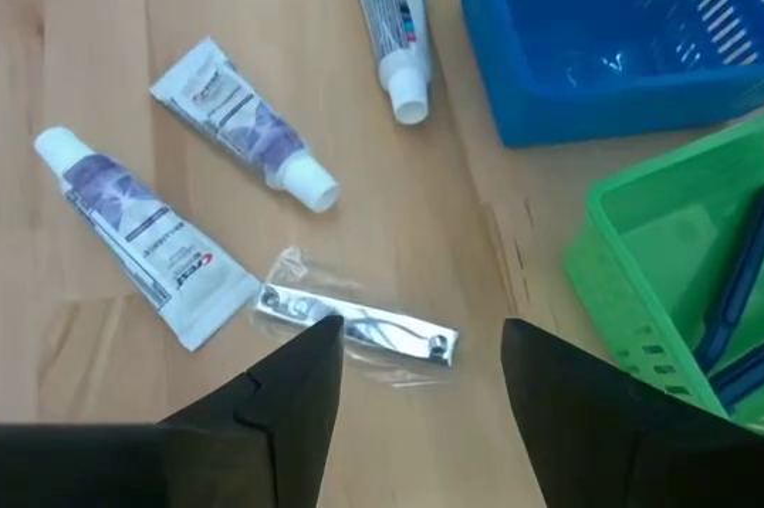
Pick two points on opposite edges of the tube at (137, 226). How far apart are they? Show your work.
Physical size: about 10.3 cm
Opposite edges: (46, 130), (227, 320)
Size in the image = sqrt((227 - 46)^2 + (320 - 130)^2) = 262 px
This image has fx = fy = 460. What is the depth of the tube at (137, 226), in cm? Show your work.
Depth = focal length * physical size / size in the image = 460 * 10.3 / 262 = 18.1 cm
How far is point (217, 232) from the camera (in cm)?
19.3
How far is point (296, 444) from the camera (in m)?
0.069
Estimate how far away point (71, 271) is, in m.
0.183
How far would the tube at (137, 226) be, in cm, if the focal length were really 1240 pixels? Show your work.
Depth = focal length * physical size / size in the image = 1240 * 10.3 / 262 = 48.7 cm
